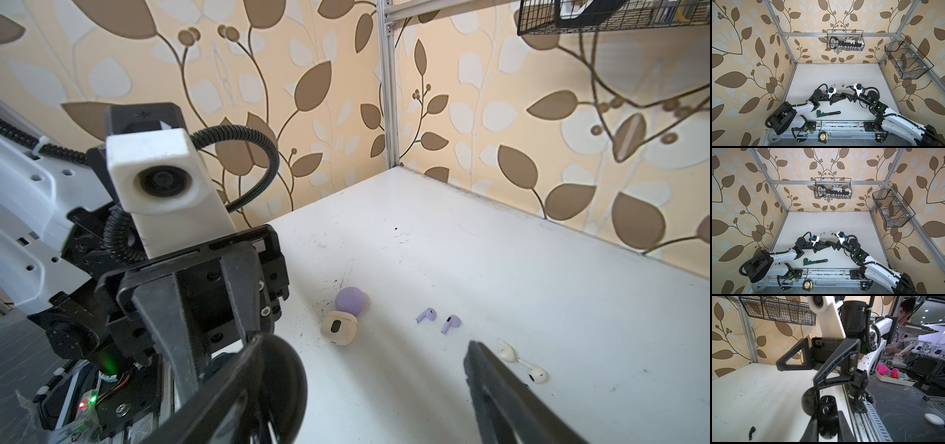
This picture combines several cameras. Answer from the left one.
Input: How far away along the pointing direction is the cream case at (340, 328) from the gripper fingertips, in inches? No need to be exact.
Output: The cream case at (340, 328): 8 in.
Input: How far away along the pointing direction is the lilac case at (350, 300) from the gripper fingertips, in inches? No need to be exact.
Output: The lilac case at (350, 300): 10 in.
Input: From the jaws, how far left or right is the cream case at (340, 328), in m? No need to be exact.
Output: Maybe 0.03 m to the left.
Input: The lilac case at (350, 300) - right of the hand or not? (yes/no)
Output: No.
